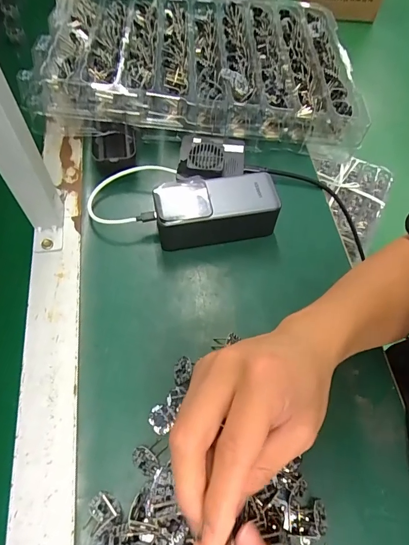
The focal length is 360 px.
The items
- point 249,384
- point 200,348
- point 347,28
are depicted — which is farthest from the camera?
point 347,28

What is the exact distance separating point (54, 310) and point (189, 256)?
14.9cm

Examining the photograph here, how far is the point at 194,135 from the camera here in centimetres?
44.4

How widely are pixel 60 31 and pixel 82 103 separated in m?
0.120

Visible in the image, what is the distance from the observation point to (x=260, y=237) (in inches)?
16.22

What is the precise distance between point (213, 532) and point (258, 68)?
0.492 m

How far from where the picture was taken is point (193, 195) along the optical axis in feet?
1.315

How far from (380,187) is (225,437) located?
1075 millimetres

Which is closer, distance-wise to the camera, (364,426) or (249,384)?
(249,384)

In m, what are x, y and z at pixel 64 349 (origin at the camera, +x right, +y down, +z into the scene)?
(-0.132, 0.073, 0.347)

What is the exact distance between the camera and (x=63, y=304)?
369 mm

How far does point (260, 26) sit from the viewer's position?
1.732ft

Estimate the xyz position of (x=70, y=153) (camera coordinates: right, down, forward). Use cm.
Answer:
(-16.7, -14.9, 46.4)

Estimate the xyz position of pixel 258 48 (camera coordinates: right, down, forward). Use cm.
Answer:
(7.4, -30.4, 50.0)

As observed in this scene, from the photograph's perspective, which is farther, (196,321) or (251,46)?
(251,46)

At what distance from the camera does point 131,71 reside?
1.464 ft

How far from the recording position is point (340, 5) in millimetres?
1916

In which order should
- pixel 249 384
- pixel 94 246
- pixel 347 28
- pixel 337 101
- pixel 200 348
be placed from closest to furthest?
pixel 249 384 → pixel 200 348 → pixel 94 246 → pixel 337 101 → pixel 347 28

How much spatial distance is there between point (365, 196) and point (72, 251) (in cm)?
87.6

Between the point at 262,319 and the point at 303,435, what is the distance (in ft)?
0.586

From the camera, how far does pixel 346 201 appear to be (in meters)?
1.034

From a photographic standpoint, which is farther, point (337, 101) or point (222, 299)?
point (337, 101)

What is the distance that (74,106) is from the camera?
0.429 m
